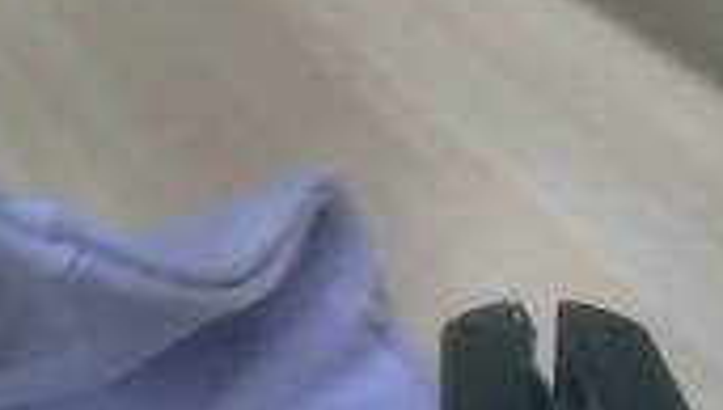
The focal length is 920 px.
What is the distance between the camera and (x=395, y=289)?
168 millimetres

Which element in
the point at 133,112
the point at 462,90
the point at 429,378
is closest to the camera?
the point at 429,378

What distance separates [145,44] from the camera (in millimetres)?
228

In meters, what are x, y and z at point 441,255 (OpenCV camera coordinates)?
(0.015, 0.010, 0.169)

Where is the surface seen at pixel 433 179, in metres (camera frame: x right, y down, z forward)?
(0.014, -0.005, 0.180)

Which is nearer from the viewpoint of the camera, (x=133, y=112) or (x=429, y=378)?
(x=429, y=378)

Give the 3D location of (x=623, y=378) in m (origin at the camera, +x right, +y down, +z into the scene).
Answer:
(0.023, 0.015, 0.078)

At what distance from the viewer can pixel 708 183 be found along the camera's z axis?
16.1 cm

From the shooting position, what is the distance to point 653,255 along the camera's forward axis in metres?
0.156

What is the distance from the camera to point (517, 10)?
20.0 cm

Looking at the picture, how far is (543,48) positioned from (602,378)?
0.124m

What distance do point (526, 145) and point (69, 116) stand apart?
0.354ft

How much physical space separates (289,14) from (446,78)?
45 millimetres

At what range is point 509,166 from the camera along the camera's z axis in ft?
0.578

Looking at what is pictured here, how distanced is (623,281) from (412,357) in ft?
0.128

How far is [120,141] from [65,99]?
2.3cm

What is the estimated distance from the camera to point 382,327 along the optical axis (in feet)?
0.523

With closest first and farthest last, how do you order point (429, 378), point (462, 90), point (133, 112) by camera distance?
point (429, 378)
point (462, 90)
point (133, 112)

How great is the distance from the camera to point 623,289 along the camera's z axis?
15.4 centimetres

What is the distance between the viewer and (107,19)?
238 millimetres

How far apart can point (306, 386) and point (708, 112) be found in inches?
3.54
